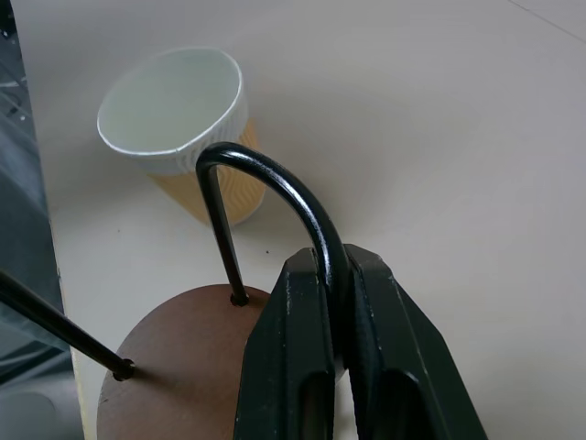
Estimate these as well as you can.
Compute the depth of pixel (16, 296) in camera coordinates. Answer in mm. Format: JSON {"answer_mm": 100}
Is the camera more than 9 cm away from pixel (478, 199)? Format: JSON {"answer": true}
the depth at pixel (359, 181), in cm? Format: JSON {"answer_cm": 22.7}
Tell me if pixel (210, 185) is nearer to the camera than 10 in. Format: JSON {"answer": true}
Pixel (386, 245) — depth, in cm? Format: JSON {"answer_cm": 20.6}
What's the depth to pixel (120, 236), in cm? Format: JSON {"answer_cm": 24.3}
